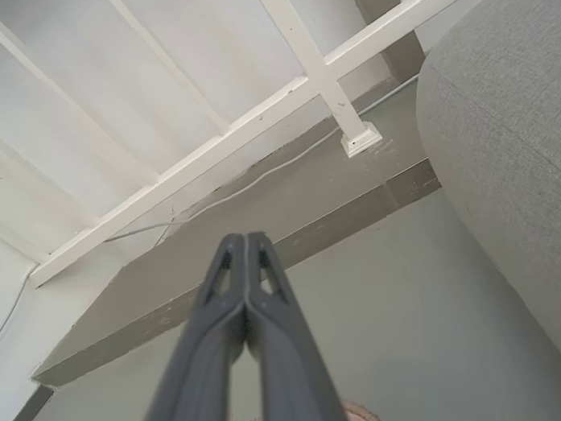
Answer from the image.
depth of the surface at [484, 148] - 32.3 centimeters
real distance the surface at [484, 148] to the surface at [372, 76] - 70.5 centimeters
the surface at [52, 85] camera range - 66.9 centimeters
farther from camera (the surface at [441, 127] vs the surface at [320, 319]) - the surface at [320, 319]
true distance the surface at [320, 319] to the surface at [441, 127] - 39.7 centimeters
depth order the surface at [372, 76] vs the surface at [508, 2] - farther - the surface at [372, 76]
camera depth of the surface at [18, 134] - 95.2 centimeters
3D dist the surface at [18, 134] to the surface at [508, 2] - 106.2 centimeters
